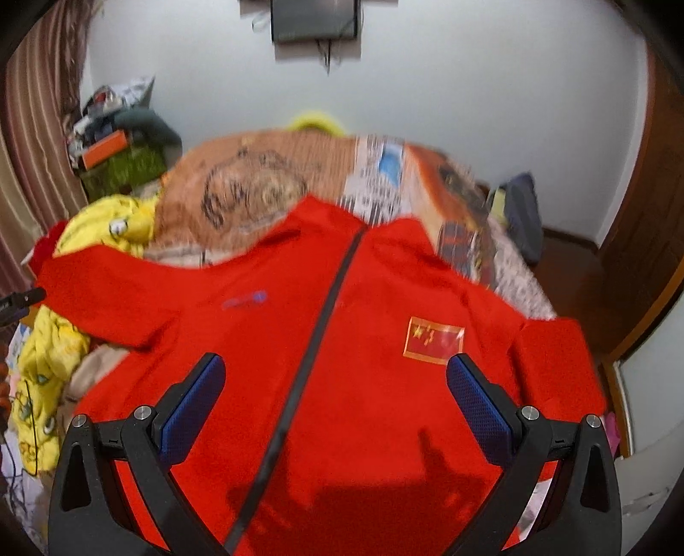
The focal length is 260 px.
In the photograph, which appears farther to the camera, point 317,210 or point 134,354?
point 317,210

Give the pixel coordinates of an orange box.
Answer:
[104, 154]

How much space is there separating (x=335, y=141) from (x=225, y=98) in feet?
3.196

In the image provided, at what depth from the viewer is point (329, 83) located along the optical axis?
3.340 feet

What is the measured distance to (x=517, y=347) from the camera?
0.228m

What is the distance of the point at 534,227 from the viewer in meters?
1.111

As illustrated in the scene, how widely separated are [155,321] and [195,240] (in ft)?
0.808

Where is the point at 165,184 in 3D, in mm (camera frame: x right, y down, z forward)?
(-389, -230, 485)

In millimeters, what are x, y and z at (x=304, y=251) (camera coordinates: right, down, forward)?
(-41, -45, 359)

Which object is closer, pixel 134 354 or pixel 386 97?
pixel 134 354

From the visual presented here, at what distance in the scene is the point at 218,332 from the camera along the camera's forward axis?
27.5cm

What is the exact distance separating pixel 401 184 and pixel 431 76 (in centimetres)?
97.9

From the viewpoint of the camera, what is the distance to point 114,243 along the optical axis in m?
0.379

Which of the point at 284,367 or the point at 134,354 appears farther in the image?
the point at 134,354

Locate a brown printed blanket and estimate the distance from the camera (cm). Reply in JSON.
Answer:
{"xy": [256, 183], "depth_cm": 51.9}

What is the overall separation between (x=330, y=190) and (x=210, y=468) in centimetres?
49.7

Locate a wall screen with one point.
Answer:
(314,19)

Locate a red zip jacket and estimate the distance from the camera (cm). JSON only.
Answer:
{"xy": [342, 355], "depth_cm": 24.0}

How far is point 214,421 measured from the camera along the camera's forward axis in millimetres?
193

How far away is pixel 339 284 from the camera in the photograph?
30.4 cm

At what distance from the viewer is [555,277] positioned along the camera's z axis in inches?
44.10
